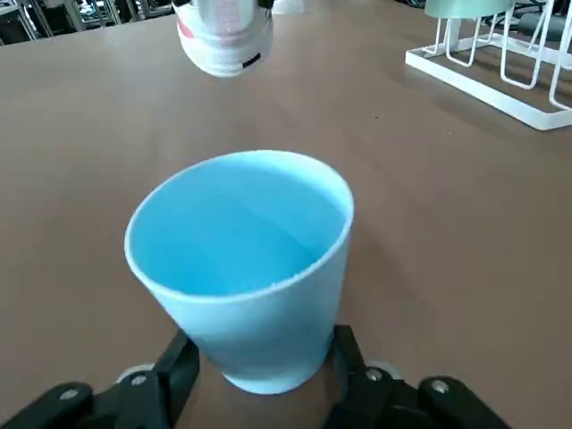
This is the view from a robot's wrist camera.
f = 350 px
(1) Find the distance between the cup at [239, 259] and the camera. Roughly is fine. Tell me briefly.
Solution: The depth is 17 centimetres.
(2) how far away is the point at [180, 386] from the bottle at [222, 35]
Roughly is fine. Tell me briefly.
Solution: Looks like 20 centimetres.
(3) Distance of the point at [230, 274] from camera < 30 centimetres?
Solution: yes
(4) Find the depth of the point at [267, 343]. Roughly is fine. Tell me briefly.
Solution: Roughly 11 centimetres.
